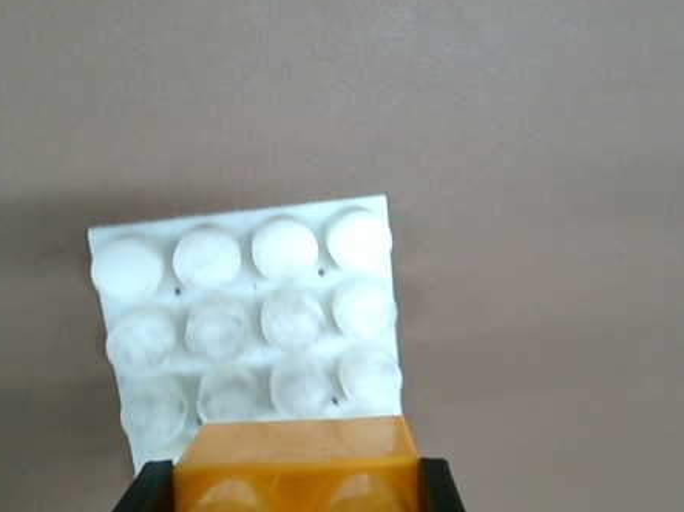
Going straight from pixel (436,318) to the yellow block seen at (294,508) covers 0.157 metres.
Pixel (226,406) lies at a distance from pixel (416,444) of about 0.105 metres.
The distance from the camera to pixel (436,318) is 0.290 metres.
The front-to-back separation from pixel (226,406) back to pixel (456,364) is 0.045 metres.
